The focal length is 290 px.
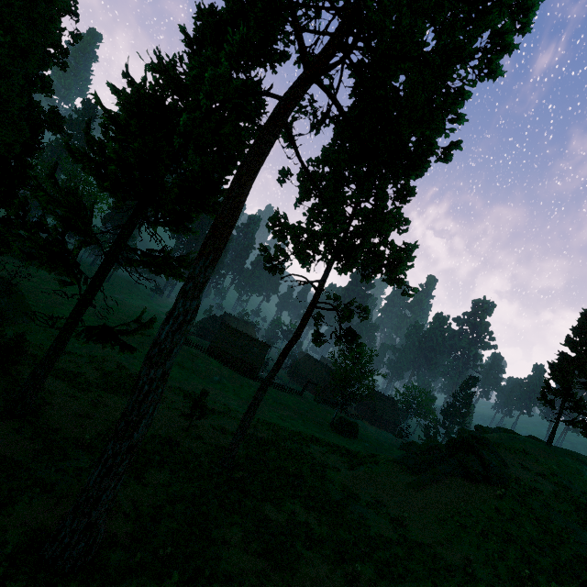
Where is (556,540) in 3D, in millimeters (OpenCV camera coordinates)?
(15136, 14238, 16906)

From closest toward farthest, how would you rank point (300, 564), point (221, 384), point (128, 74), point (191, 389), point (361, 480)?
1. point (300, 564)
2. point (128, 74)
3. point (361, 480)
4. point (191, 389)
5. point (221, 384)

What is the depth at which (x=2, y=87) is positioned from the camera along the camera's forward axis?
1358cm

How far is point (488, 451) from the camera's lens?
24594 mm

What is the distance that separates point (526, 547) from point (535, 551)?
365 millimetres

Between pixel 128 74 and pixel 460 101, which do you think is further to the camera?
pixel 128 74

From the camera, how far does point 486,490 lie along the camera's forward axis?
20609 mm

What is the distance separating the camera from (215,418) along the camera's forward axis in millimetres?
30656

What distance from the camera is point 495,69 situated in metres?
9.87

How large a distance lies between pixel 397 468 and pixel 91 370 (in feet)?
99.7

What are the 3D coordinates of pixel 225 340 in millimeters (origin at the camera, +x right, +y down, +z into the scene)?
(-15322, 10592, 65812)

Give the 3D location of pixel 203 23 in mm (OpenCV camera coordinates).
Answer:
(-5863, -17529, 19047)

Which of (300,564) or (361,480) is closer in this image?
(300,564)

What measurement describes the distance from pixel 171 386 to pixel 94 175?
24555mm

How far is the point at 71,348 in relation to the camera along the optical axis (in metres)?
32.6

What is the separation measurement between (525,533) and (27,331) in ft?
150

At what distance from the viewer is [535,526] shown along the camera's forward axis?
58.5 ft

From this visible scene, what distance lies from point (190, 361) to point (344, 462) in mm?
28218

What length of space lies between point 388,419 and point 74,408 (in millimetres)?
71176

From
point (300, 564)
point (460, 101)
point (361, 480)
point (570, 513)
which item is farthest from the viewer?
point (361, 480)

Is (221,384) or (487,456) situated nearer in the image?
(487,456)

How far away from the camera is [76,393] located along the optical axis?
76.3 feet

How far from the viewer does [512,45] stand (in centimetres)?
967
